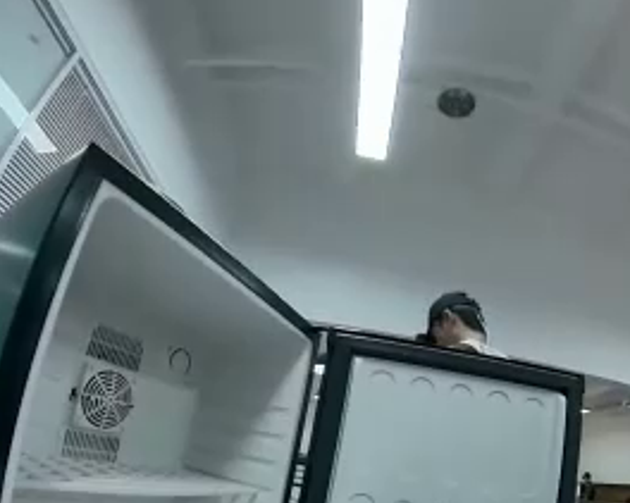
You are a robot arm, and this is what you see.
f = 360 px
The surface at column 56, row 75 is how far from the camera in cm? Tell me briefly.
The depth is 130.9 cm.
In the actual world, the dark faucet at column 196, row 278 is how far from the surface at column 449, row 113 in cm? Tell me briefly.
I can't answer that: there isn't a dark faucet in the photo.
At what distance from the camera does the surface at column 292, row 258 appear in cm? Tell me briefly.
I'd estimate 313.8 cm.
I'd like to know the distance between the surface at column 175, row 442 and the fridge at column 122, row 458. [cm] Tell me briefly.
It comes to 10.0 cm.
